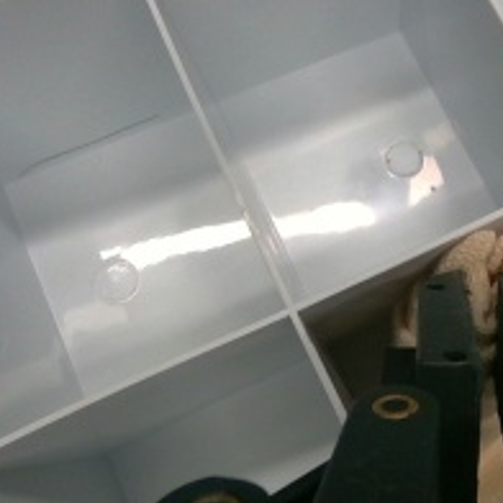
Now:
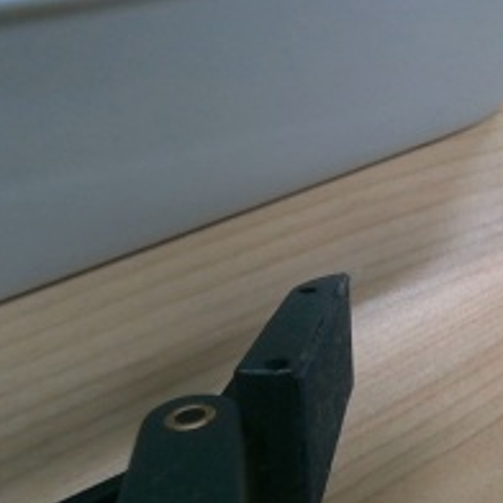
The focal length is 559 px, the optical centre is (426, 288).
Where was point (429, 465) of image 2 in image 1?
out of view
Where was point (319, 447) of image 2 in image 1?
on the gripper
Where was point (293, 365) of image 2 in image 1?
on the gripper
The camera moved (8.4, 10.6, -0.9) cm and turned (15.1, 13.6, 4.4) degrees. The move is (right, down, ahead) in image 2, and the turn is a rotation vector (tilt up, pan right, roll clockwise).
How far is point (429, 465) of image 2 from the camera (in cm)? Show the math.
In image 1: out of view, so can't triangulate
Estimated depth ≈ 13.6 cm
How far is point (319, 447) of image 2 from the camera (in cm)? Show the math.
In image 1: it moves with the camera, so can't triangulate
Estimated depth ≈ 7.9 cm
